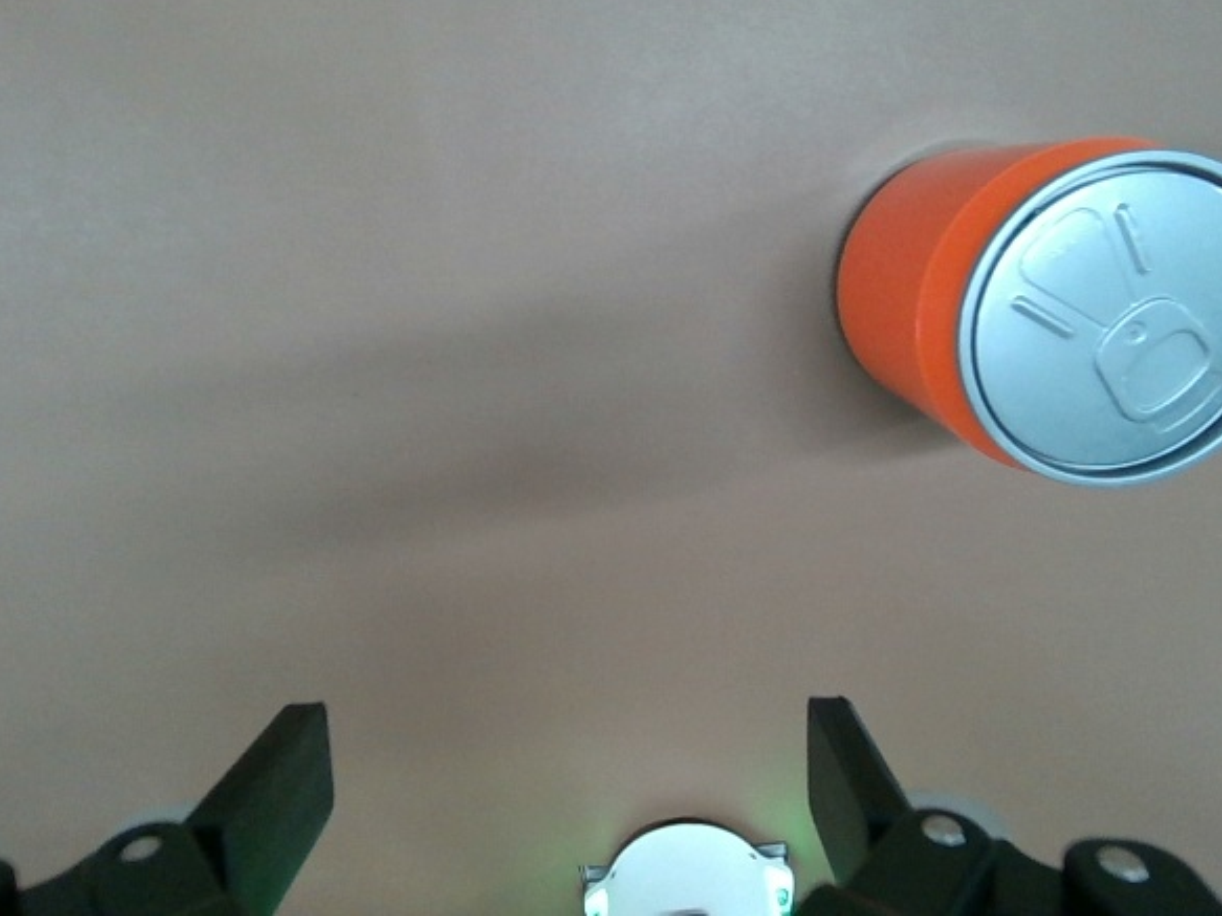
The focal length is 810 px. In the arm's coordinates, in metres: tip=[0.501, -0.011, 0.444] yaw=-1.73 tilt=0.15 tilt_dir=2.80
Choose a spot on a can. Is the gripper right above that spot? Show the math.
Can: pixel (1072, 298)
Spot straight below the gripper: (619, 336)
Error right in the image ≈ 0.223 m
Error up in the image ≈ 0.052 m
Image right, in the arm's axes = (cos(yaw), sin(yaw)) = (cos(-1.73), sin(-1.73)) = (-0.159, -0.987)
Image up, in the arm's axes = (-sin(yaw), cos(yaw)) = (0.987, -0.159)
Move = error right × image right + error up × image up = 0.223 × (-0.159, -0.987) + 0.052 × (0.987, -0.159) = (0.016, -0.228) m
Target = tip + move = (0.501, -0.011) + (0.016, -0.228) = (0.517, -0.239) m
Distance to move = √(0.016² + (-0.228)²) = 0.229 m
Lined up (within 0.02 m)? 0.229 ≥ 0.02, so no
